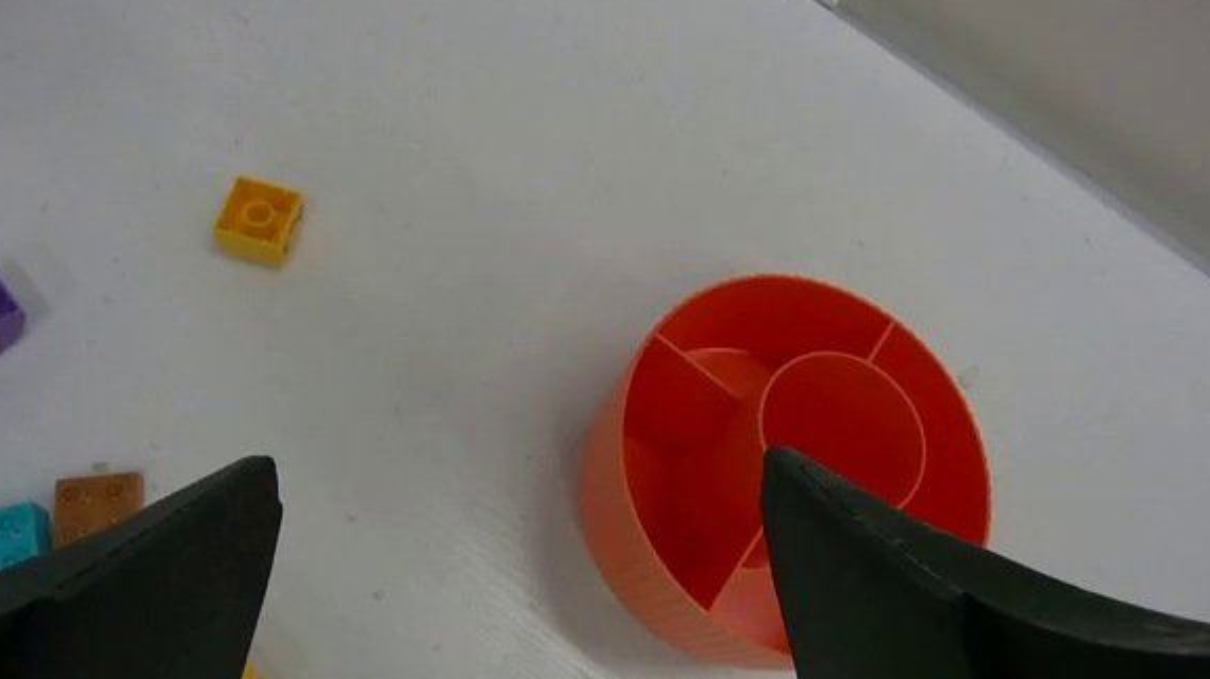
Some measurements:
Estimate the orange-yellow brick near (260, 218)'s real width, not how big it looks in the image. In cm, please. 3.6 centimetres
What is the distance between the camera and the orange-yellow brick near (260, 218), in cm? 39.0 centimetres
